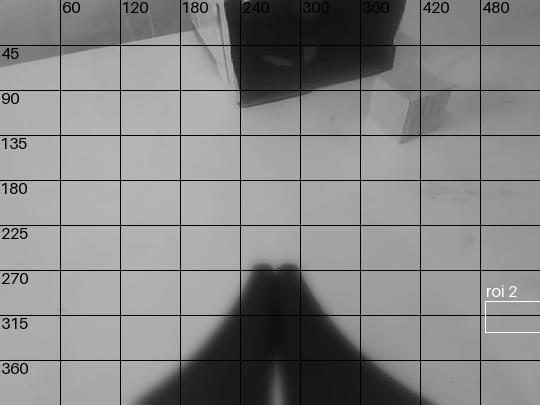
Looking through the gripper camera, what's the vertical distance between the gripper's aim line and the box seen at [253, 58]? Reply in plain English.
In the wrist view, the vertical jog that puts the tool tip in line with the box seen at [253, 58] is 3.6 cm up.
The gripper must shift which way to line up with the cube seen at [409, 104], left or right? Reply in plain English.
Measured against the claw, the cube seen at [409, 104] lies right.
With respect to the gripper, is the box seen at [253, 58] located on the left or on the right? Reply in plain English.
Horizontally, the box seen at [253, 58] is offset from the gripper to the left.
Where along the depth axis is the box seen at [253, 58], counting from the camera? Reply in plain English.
The range from the camera to the box seen at [253, 58] is 52.1 cm.
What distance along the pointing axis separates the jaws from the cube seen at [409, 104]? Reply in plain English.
Counting only the direction the gripper points, the cube seen at [409, 104] is ahead of the jaw tips by 35.1 cm.
